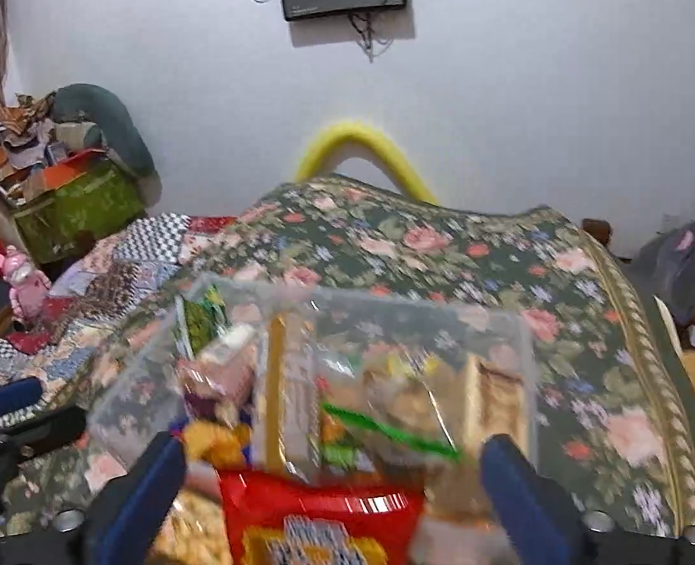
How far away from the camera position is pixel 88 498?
8.86 inches

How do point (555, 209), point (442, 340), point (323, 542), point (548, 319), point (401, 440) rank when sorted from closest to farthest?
point (323, 542) < point (401, 440) < point (442, 340) < point (548, 319) < point (555, 209)

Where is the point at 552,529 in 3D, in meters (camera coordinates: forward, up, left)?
(0.058, -0.046, -0.041)

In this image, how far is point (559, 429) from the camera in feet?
0.828

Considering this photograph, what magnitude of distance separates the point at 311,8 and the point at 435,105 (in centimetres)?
52.0

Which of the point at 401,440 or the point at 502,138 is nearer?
the point at 401,440

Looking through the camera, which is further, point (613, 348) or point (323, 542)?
point (613, 348)

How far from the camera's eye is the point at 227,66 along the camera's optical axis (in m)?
1.268

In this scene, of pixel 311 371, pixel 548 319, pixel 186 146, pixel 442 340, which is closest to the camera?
pixel 311 371

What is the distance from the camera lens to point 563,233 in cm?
50.6

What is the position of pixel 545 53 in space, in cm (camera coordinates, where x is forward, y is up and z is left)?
(102.1, 77.0, -64.3)

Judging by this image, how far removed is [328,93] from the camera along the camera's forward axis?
1.281 metres

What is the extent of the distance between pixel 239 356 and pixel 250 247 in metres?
0.284

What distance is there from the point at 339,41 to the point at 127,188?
1073 mm

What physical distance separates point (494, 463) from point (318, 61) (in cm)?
139.7

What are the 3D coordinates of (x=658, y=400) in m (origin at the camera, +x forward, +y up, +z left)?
(0.253, -0.089, -0.271)

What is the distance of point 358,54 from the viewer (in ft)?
3.869

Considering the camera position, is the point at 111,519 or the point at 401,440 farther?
the point at 401,440

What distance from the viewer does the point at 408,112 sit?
4.145ft

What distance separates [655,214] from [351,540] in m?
1.660

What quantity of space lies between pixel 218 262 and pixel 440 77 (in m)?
1.040

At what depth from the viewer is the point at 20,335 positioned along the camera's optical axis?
0.741 metres

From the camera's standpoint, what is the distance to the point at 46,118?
1.296 m
